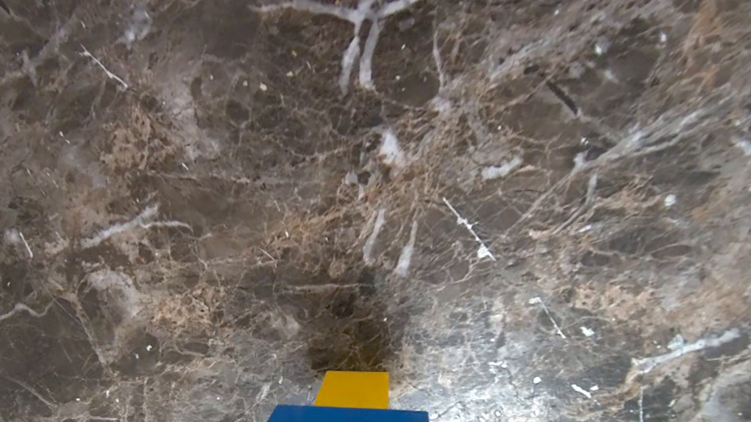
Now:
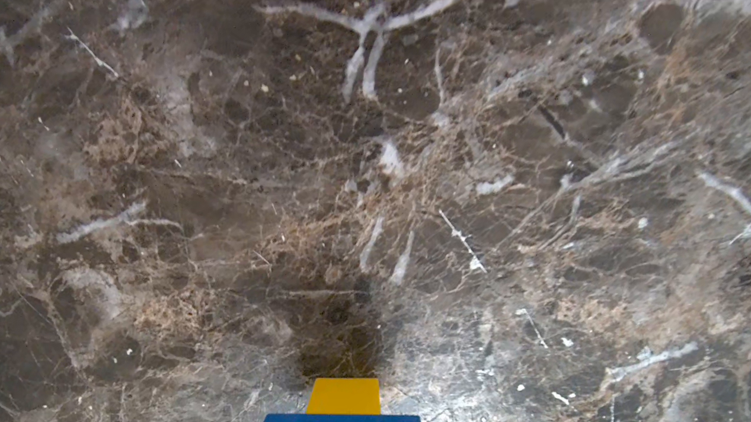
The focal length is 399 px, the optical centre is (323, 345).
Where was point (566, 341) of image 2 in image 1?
[586, 331]
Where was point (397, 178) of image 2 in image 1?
[398, 168]
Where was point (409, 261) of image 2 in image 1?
[413, 252]
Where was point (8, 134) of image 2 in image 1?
[35, 149]
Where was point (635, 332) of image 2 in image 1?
[665, 319]
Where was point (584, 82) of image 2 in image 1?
[598, 51]
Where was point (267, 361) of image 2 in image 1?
[276, 356]
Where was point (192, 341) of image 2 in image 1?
[205, 336]
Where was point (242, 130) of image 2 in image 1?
[243, 130]
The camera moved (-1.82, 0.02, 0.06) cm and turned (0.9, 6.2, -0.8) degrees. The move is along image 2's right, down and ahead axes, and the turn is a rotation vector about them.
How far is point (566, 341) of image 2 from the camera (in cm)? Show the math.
In image 1: (586, 331)
Lens distortion: small
With the camera's turn undone = (586, 331) rotated by (-0.9, -6.2, 0.8) degrees = (528, 341)
Disparity in x = 528 - 566 = -38 px
Pixels from centre = 528 - 323 = 205 px
Depth = (focal length * move right - pixels from centre * move ahead) / disparity = (399 * (-1.82) - 205 * 0.06) / (-38) = (-726.18 - 12.3) / (-38) = -738.48 / (-38) = 19.4 cm
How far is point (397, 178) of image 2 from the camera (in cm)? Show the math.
In image 1: (398, 168)
Lens distortion: small, but non-square pixels can throw off triangulation
Depth by eye ~ 17.7 cm
